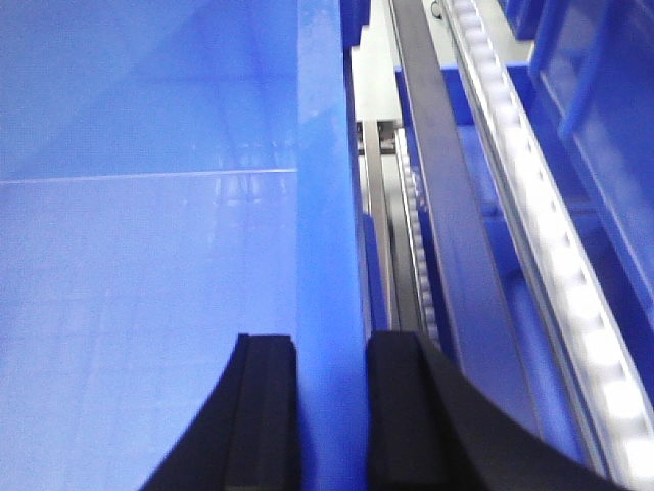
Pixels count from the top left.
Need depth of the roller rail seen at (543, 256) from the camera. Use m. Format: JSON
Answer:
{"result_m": 0.407}
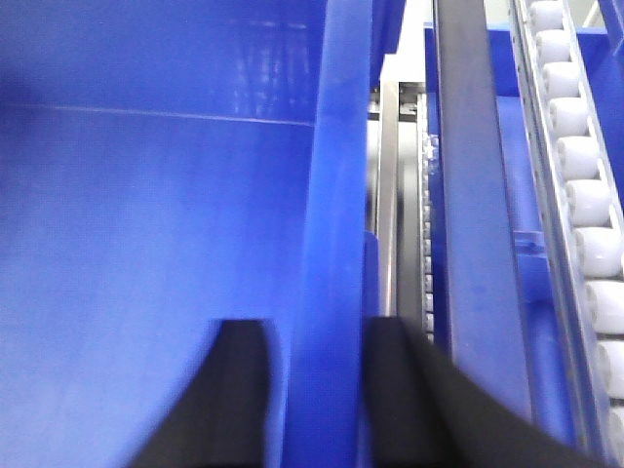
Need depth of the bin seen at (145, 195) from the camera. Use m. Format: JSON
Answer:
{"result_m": 0.316}
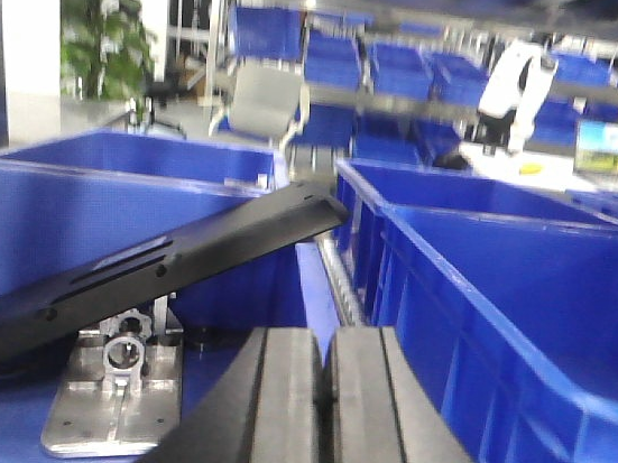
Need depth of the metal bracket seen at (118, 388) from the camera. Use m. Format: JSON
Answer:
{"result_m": 0.485}
